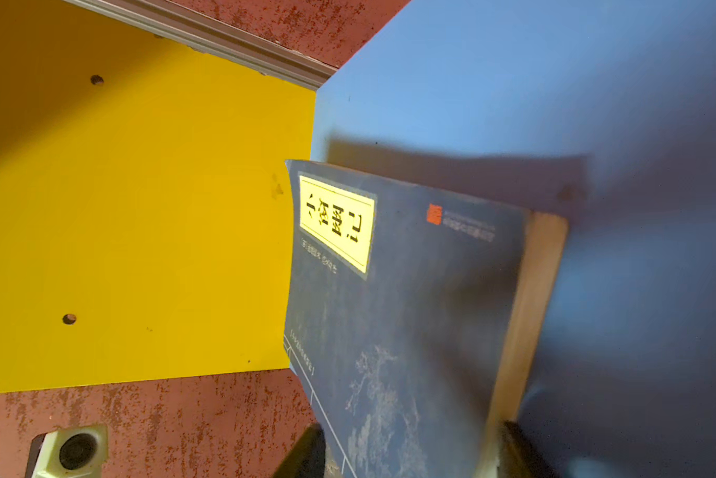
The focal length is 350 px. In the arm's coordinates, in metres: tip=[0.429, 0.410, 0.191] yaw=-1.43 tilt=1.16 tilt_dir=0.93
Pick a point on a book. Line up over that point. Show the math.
Book: at (423, 271)
Where the gripper would land: (448, 438)
Offset right in the image ≈ -0.007 m
Offset up in the image ≈ 0.046 m
Image right, in the arm's axes = (cos(yaw), sin(yaw)) = (cos(-1.43), sin(-1.43)) = (0.140, -0.990)
Image up, in the arm's axes = (-sin(yaw), cos(yaw)) = (0.990, 0.140)
Move = offset right × image right + offset up × image up = -0.007 × (0.140, -0.990) + 0.046 × (0.990, 0.140) = (0.045, 0.013) m
New position = tip + move = (0.429, 0.410) + (0.045, 0.013) = (0.474, 0.423) m
Distance to move = √(0.045² + 0.013²) = 0.047 m
Lined up already (within 0.02 m)? 0.047 ≥ 0.02, so no
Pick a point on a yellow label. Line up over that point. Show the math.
Yellow label: at (336, 212)
Where the gripper would land: (448, 438)
Offset right in the image ≈ -0.078 m
Offset up in the image ≈ 0.086 m
Image right, in the arm's axes = (cos(yaw), sin(yaw)) = (cos(-1.43), sin(-1.43)) = (0.140, -0.990)
Image up, in the arm's axes = (-sin(yaw), cos(yaw)) = (0.990, 0.140)
Move = offset right × image right + offset up × image up = -0.078 × (0.140, -0.990) + 0.086 × (0.990, 0.140) = (0.074, 0.089) m
New position = tip + move = (0.429, 0.410) + (0.074, 0.089) = (0.503, 0.499) m
Distance to move = √(0.074² + 0.089²) = 0.116 m
Lined up already (within 0.02 m)? 0.116 ≥ 0.02, so no
